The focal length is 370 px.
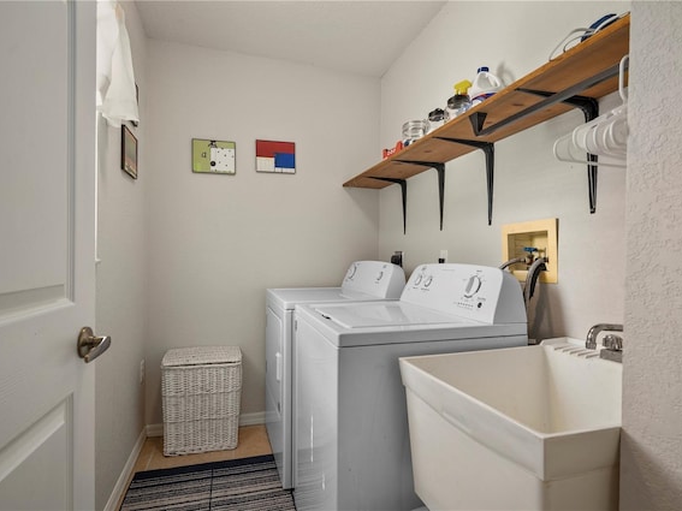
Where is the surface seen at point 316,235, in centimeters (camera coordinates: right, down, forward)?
(-18, -15, 278)

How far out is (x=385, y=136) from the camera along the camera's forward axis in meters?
2.81

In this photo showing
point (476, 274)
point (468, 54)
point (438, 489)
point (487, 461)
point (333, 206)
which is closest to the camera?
point (487, 461)

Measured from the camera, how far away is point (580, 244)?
4.16 feet

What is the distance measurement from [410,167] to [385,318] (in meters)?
1.13

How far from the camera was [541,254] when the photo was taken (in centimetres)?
143

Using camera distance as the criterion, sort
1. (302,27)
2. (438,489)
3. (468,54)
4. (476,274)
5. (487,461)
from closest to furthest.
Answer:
(487,461), (438,489), (476,274), (468,54), (302,27)

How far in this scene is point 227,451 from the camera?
7.45ft

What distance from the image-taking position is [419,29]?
90.4 inches

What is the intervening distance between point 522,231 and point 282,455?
159 centimetres

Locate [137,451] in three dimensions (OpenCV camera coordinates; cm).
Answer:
(-119, 115, 219)

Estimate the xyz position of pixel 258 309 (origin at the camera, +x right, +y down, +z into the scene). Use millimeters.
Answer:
(-588, 385, 2652)

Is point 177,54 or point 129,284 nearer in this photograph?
point 129,284

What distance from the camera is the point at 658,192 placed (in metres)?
0.57

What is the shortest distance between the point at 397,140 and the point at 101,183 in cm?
182

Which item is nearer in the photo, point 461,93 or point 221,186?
point 461,93

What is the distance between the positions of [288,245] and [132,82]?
144cm

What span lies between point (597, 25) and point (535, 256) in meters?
0.77

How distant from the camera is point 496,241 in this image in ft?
5.49

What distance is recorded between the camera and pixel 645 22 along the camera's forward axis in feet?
1.96

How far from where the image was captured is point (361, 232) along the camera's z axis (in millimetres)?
2894

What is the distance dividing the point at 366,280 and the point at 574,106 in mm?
1384

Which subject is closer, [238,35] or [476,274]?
[476,274]
